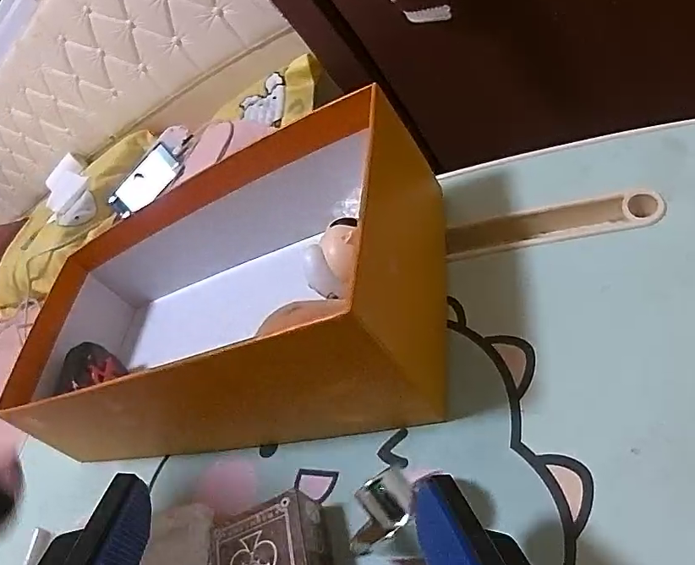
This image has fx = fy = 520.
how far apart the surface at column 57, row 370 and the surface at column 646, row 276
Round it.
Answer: 12 inches
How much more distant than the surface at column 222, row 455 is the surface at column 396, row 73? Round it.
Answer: 22 inches
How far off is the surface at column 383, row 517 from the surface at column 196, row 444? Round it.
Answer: 4 inches
